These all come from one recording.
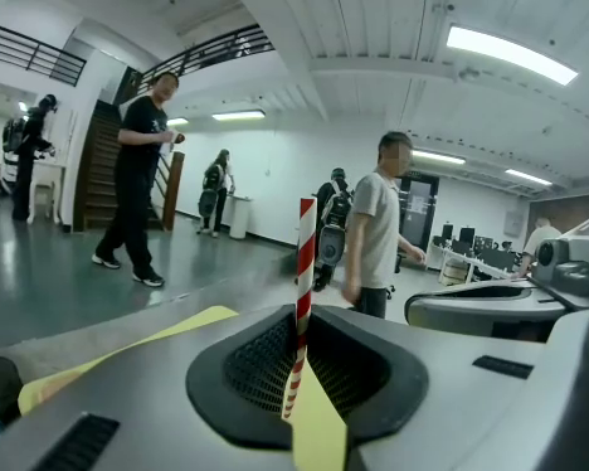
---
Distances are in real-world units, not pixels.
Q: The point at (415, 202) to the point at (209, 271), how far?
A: 5.10 m
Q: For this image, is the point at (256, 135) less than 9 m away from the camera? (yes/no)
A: yes
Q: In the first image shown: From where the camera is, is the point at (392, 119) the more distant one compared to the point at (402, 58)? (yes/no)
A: yes
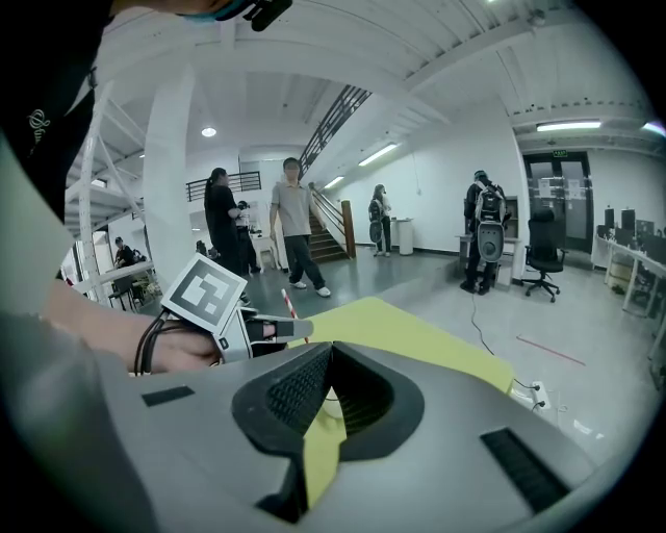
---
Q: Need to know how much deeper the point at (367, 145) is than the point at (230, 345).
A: 2.91 m
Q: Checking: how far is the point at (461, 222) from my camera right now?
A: 2.28 m
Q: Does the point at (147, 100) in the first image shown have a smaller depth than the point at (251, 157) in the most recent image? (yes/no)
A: yes
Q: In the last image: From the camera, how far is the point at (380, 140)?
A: 2.85 m
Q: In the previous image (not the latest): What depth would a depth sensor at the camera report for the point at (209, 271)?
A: 1.89 m
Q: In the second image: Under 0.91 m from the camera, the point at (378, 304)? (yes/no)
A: yes
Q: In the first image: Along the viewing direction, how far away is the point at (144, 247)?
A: 1.25 m
